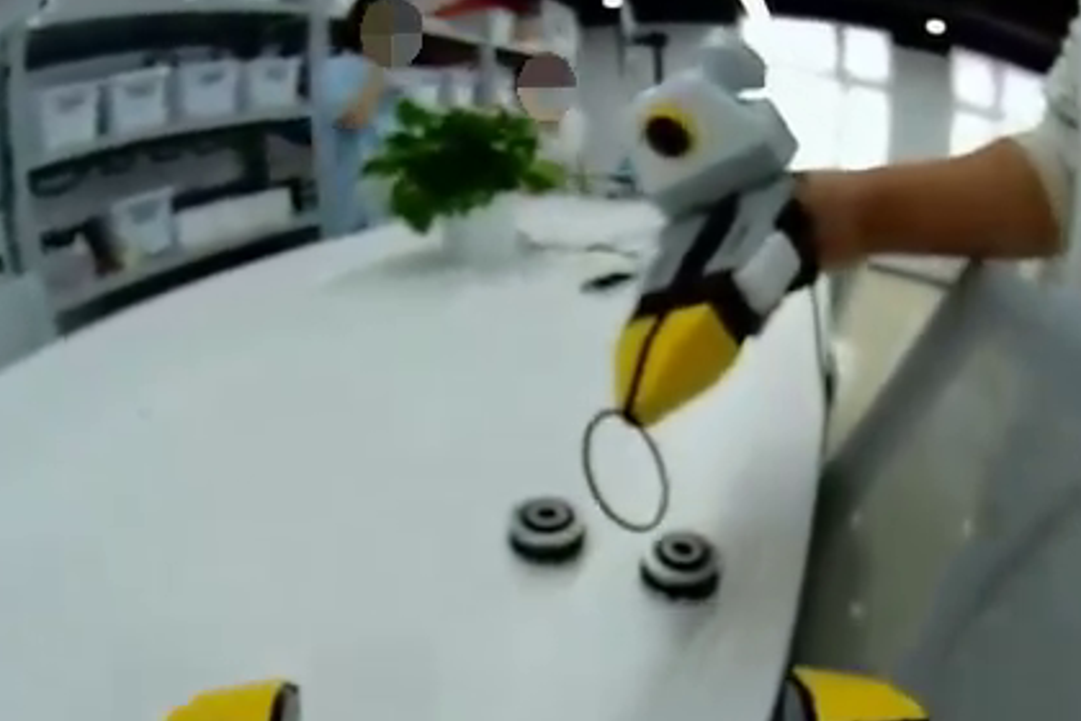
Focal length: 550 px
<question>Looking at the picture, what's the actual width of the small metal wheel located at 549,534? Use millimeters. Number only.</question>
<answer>40</answer>
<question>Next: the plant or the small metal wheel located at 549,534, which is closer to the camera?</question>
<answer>small metal wheel</answer>
